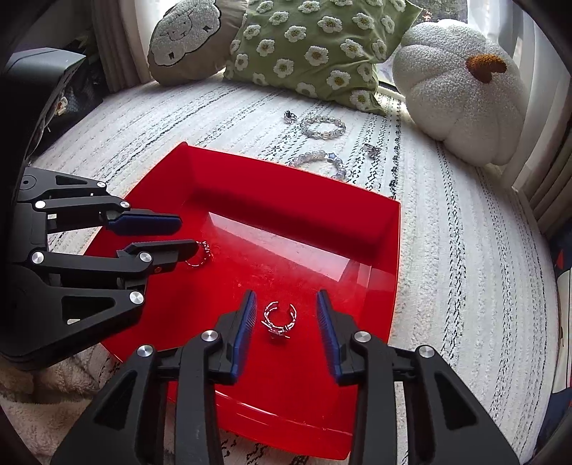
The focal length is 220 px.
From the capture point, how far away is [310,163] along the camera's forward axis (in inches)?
10.21

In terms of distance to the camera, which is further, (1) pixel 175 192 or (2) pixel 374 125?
(2) pixel 374 125

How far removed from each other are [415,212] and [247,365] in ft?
0.77

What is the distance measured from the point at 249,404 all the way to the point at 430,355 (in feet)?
0.40

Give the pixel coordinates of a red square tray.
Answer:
[293,179]

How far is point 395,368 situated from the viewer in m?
0.06

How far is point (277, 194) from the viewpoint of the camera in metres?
0.19

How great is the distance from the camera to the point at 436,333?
5.87 inches

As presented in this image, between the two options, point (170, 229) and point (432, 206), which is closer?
point (170, 229)

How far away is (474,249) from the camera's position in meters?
0.20

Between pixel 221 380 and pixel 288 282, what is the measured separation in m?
0.11

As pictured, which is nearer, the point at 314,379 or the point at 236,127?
the point at 314,379

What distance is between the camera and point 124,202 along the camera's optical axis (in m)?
0.12

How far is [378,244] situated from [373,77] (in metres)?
0.41

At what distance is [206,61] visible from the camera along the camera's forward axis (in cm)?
41.7

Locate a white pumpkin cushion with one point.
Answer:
[461, 86]

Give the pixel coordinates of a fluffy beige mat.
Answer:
(43, 386)

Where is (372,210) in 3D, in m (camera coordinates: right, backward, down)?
(0.072, -0.170, -0.022)

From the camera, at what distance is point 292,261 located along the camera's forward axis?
0.599ft

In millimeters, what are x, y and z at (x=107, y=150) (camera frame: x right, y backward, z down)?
(-337, -293, -167)
